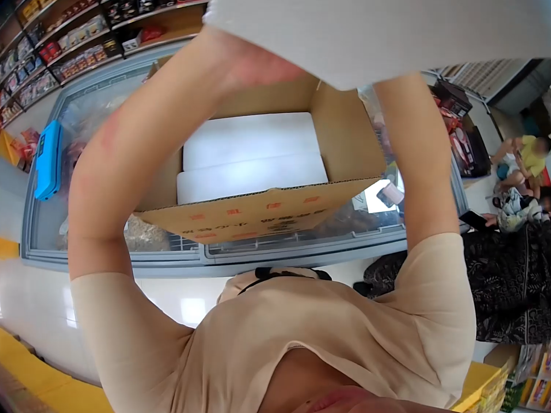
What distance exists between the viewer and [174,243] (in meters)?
0.795

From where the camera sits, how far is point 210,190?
1.304 ft

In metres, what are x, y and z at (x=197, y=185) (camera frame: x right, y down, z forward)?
(-0.146, -0.039, 0.403)

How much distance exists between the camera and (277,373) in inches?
6.84

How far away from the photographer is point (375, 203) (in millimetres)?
765

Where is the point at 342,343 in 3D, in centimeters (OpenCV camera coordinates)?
(6.5, 13.8, 18.8)

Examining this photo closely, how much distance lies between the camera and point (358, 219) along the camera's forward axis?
779 mm

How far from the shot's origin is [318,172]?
431 mm

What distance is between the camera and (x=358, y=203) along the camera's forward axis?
0.774 meters

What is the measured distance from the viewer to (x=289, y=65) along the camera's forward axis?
1.351 ft

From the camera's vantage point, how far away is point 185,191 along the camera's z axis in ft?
1.301
